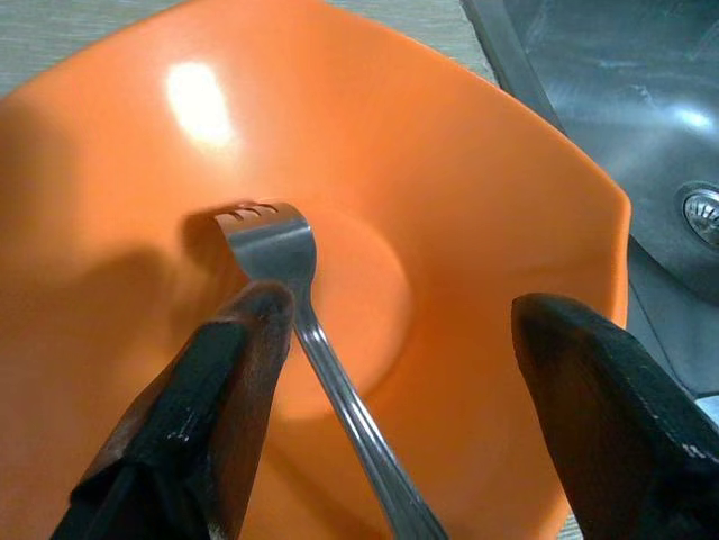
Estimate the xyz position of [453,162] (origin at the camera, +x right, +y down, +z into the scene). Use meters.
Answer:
(0.033, -0.041, 0.175)

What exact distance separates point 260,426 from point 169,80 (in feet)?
0.41

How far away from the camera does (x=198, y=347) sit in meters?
0.07

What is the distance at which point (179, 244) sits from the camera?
158mm

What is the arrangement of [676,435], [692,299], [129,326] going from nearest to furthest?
[676,435] < [129,326] < [692,299]

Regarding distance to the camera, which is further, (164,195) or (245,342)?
(164,195)

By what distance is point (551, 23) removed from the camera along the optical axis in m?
0.44

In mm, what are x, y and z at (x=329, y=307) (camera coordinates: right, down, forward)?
(-14, 15, 175)

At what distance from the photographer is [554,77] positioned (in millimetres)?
497

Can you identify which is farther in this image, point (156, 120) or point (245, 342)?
point (156, 120)

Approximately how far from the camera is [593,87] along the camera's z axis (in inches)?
20.56

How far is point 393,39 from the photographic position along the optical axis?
168 mm

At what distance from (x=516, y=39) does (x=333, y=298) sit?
23.7 centimetres

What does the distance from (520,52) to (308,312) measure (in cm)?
24.7

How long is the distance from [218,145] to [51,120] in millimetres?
52

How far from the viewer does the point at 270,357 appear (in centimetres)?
8.9

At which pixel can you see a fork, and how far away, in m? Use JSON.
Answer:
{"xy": [287, 263], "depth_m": 0.152}

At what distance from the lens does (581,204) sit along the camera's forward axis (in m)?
0.15
